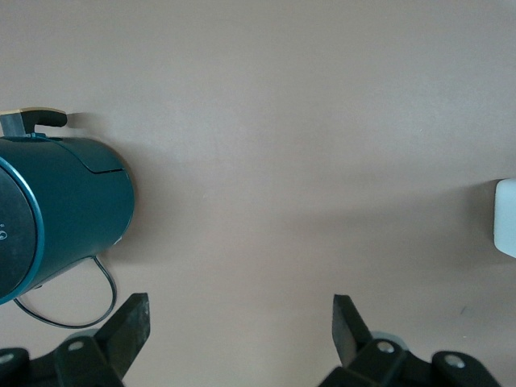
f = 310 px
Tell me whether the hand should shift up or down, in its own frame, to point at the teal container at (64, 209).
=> up
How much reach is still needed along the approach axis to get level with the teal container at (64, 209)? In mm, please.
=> 246 millimetres
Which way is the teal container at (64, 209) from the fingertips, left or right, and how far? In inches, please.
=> left 9.7 inches
